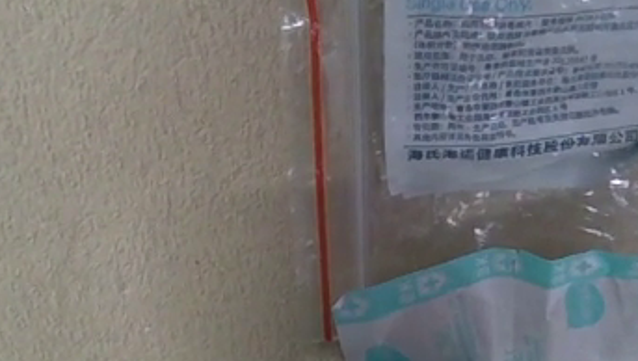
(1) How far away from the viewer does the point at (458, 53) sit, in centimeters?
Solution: around 11.4 centimeters
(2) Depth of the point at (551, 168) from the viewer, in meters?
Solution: around 0.126 meters
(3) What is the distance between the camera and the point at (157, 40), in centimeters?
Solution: around 11.4 centimeters
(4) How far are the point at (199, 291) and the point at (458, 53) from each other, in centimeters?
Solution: around 5.7 centimeters
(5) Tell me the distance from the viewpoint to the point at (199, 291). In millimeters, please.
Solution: around 135 millimeters
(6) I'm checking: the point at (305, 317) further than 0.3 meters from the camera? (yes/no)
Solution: no
